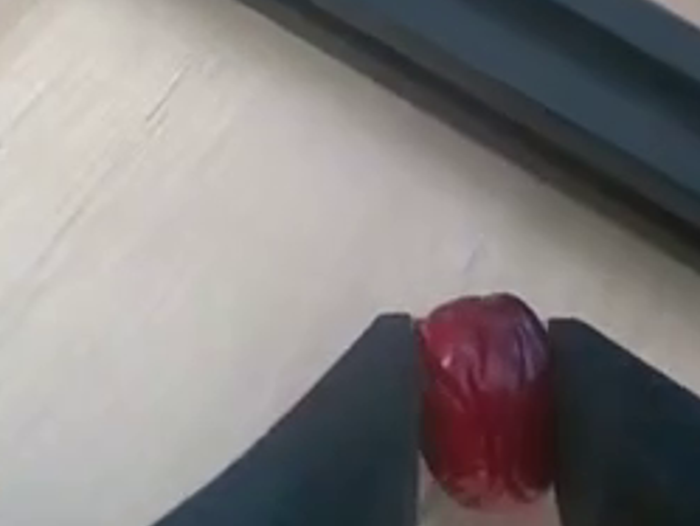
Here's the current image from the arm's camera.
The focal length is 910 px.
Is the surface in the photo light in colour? Yes, the surface is a pale beige.
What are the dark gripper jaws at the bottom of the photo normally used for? They are used for grasping and holding objects.
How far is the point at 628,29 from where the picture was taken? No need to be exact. About 112 mm from the camera.
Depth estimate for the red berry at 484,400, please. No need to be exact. 96 mm from the camera.
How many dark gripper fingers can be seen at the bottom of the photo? Two
